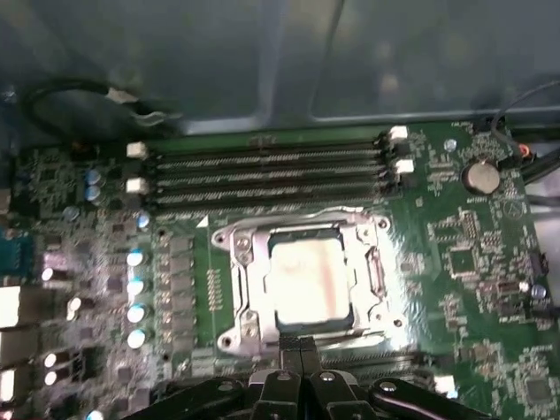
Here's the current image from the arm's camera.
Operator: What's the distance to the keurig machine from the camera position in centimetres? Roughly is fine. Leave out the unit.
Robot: not in frame
Operator: Which is farther from the spot the photo was taken from, point (556, 285) or point (219, 95)?
Robot: point (556, 285)
